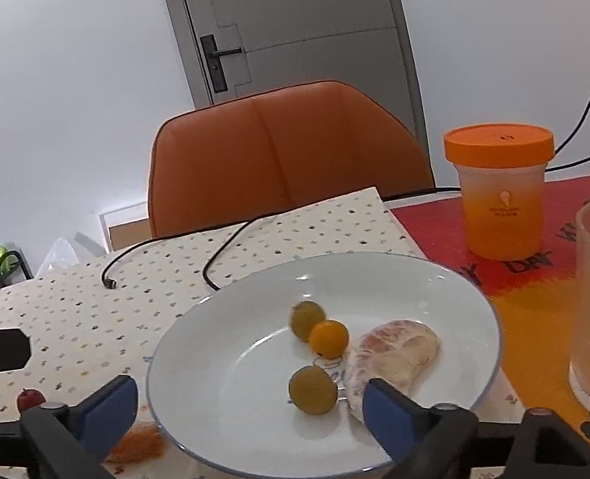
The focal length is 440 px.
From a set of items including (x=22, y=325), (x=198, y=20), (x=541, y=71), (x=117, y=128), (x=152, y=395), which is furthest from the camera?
(x=117, y=128)

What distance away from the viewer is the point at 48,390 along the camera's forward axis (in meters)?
0.301

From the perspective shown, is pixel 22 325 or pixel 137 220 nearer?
pixel 22 325

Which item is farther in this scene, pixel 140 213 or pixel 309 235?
pixel 140 213

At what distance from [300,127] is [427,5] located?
98.3 centimetres

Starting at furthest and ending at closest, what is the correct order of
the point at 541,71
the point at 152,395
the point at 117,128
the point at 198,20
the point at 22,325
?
the point at 117,128 → the point at 198,20 → the point at 541,71 → the point at 22,325 → the point at 152,395

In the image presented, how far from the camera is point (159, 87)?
1620 millimetres

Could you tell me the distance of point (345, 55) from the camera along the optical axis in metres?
1.623

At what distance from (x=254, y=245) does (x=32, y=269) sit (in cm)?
178.4

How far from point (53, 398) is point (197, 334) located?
13.6cm

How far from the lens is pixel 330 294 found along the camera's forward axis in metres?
0.324

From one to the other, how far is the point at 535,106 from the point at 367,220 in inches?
28.63

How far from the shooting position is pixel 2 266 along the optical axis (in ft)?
5.368

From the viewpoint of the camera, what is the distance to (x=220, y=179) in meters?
0.673

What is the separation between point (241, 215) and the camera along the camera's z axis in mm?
682

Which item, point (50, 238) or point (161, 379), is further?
point (50, 238)

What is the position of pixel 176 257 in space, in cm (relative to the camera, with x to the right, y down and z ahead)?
(-14.1, 2.0, 51.0)

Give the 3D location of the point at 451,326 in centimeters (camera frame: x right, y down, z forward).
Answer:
(9.8, 5.2, 25.7)

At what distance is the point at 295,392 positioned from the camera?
231 mm

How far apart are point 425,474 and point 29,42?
78.81 inches

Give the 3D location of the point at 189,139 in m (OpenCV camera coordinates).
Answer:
(-0.163, -0.161, 0.667)

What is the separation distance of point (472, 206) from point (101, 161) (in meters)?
1.667

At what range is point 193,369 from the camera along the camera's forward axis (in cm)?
26.5
